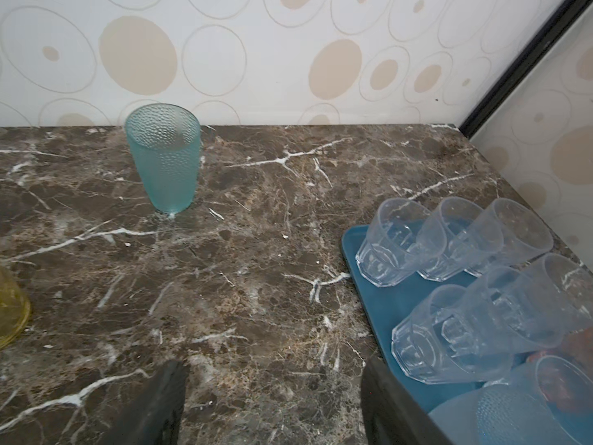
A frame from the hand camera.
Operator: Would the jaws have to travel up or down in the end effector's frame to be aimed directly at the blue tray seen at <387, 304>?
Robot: Down.
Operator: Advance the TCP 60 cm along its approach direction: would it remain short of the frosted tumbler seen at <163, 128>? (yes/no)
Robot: No.
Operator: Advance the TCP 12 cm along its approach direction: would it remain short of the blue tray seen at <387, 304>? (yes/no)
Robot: Yes.
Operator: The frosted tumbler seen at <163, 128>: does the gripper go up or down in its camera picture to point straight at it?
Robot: Up.
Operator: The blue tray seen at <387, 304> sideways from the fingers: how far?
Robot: Right by 15.4 cm.
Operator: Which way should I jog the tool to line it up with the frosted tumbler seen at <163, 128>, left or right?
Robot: Left.
